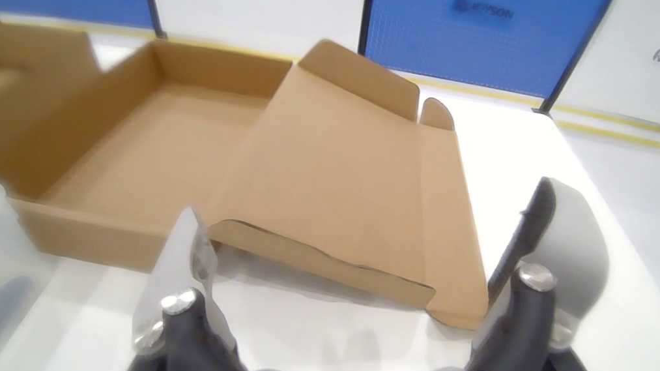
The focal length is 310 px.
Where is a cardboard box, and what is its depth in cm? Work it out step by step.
Position in the image: (311, 166)
Edges: (40, 121), (468, 197)
Size in the image = sqrt((468 - 40)^2 + (197 - 121)^2) = 435 px
Actual size: about 48.6 cm
Distance from the camera = focal length * actual size / size in the image = 310 * 48.6 / 435 = 34.6 cm
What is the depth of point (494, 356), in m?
0.07
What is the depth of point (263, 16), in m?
2.12
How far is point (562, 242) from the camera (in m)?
0.08
